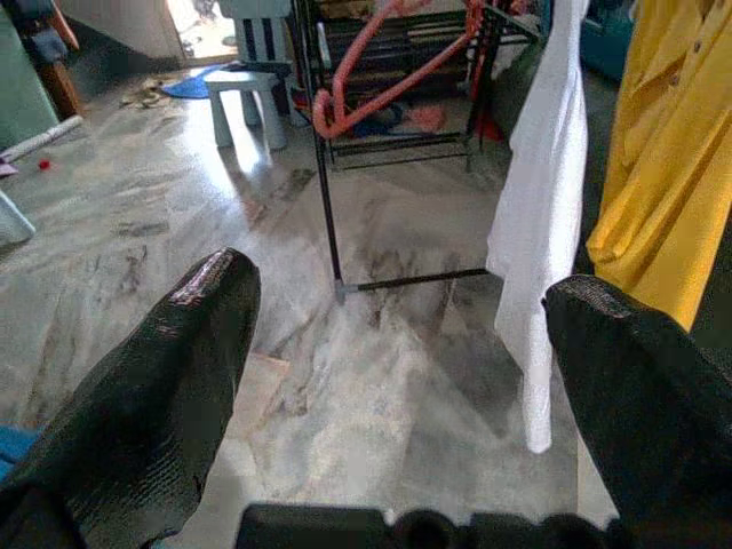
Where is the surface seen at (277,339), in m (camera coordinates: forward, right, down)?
(1.075, -0.206, 0.159)

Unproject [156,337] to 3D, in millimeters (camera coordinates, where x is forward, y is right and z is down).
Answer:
(66, -30, 10)

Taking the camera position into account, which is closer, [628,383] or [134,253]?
[628,383]

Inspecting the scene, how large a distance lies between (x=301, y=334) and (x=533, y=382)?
57.9cm

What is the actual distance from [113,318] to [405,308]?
725 mm

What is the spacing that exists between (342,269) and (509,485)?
0.660 meters

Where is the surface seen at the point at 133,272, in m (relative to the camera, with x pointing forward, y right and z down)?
(1.290, -0.647, 0.008)

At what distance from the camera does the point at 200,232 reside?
4.660 ft

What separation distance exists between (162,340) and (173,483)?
2.0 centimetres

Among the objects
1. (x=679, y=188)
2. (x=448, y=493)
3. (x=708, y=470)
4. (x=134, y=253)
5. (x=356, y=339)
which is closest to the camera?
(x=708, y=470)

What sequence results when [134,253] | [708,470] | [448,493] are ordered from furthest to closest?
[134,253]
[448,493]
[708,470]

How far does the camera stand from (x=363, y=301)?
3.783 feet

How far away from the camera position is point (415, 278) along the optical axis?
1182 mm

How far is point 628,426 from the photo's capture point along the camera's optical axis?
0.074m

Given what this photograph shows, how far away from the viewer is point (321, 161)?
1051mm

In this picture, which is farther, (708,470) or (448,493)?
(448,493)

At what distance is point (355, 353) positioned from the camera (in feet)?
3.379

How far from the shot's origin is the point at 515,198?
62.9cm

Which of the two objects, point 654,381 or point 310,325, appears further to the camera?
point 310,325

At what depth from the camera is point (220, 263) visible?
8.8cm

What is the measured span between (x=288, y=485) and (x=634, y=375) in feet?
2.795

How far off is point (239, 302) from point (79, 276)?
1.436m

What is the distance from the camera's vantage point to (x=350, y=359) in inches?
40.15
